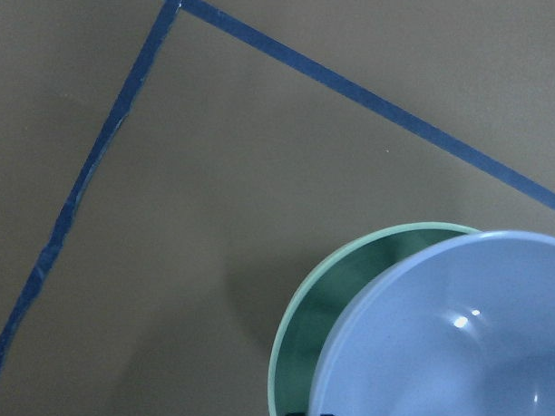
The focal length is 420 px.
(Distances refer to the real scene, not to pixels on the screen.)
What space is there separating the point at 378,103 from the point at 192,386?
212 mm

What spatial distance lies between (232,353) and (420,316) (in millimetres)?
123

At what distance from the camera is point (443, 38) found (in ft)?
0.87

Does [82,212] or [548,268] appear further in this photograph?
[82,212]

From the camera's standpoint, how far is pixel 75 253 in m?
0.25

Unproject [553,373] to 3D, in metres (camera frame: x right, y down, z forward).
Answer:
(0.130, 0.078, 0.195)

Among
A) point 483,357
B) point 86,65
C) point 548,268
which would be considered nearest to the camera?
point 548,268

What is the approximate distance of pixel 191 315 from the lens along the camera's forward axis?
0.854ft

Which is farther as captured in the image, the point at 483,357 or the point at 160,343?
the point at 160,343

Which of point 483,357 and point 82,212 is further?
point 82,212

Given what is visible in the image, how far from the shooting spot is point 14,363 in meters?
0.25

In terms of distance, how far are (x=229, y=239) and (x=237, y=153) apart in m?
0.05

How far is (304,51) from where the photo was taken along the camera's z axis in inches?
10.17

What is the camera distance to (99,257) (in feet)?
0.83

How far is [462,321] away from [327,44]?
0.17 metres

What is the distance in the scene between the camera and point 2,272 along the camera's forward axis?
0.25 m

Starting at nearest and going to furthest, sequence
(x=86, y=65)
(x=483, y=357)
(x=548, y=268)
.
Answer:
(x=548, y=268), (x=483, y=357), (x=86, y=65)

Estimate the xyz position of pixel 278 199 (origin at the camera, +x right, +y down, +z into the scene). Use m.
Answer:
(0.001, -0.005, 0.261)

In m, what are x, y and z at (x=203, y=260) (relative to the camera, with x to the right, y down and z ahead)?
(-0.045, 0.032, 0.259)

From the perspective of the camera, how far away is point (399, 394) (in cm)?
19.9

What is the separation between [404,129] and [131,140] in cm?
16.8

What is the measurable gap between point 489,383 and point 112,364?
21.1 centimetres

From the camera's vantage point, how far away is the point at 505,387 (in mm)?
200
